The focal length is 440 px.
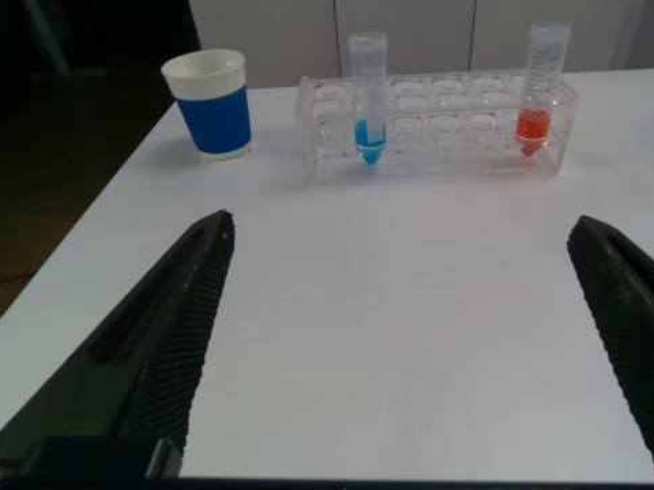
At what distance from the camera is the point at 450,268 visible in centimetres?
31.6

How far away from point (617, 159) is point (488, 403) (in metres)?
0.303

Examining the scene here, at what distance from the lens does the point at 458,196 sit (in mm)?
381

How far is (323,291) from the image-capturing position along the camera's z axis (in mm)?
311

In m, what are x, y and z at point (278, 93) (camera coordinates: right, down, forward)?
(-0.064, -0.203, 0.593)

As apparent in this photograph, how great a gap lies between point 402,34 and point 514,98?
1.022 meters

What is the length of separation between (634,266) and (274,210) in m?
0.324

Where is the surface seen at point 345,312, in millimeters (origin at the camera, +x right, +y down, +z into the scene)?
(13, 45, 295)

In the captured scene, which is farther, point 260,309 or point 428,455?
point 260,309

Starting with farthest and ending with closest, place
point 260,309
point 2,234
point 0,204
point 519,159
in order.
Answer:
1. point 0,204
2. point 2,234
3. point 519,159
4. point 260,309

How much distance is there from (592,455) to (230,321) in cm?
22.2

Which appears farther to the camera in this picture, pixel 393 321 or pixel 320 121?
pixel 320 121

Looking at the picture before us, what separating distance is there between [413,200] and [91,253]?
0.272 meters

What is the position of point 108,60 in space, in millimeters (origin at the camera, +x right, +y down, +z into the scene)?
(-1514, -1285, 3159)

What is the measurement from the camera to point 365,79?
1.211 ft

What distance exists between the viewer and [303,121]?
1.249ft

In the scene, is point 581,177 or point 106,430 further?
point 581,177

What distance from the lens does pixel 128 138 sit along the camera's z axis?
228.9cm

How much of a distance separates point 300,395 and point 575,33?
1.190m

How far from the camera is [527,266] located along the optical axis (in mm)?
308

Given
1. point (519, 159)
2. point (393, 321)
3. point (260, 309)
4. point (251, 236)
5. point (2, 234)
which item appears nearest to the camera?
point (393, 321)

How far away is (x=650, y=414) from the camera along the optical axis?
79 mm

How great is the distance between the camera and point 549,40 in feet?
1.080
